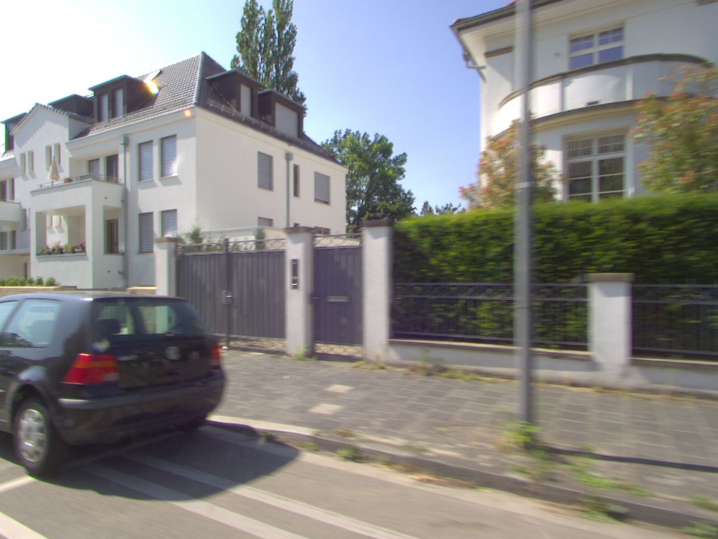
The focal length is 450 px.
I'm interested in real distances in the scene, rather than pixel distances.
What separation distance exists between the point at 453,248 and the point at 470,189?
321 cm

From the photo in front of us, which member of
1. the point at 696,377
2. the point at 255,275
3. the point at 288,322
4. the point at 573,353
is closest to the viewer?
the point at 696,377

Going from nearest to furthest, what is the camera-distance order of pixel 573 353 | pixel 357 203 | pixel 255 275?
pixel 573 353 → pixel 255 275 → pixel 357 203

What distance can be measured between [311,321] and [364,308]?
3.72 feet

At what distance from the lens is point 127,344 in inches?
141

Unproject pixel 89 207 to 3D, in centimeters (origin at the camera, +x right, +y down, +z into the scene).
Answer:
(-1149, -252, 1865)

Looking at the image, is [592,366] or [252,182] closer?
[592,366]

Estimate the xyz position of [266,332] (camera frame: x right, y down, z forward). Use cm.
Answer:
(-178, 116, 861)

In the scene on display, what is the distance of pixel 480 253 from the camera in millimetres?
6862

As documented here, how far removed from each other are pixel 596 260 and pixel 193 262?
7.47m

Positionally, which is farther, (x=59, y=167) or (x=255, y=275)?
(x=59, y=167)

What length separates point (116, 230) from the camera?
21255mm

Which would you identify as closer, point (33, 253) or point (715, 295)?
point (715, 295)

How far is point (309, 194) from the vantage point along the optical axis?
24.7 meters

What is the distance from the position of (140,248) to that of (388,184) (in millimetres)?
30015

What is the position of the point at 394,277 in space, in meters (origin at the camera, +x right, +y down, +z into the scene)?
(0.58, 0.12, 7.46)

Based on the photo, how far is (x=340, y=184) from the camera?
1090 inches

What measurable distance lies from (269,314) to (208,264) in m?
1.91

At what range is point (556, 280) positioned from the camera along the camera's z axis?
252 inches

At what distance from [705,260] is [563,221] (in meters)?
1.58

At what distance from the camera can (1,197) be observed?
1043 inches

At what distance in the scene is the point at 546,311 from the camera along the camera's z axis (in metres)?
6.41

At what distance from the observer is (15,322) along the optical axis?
3.95 meters
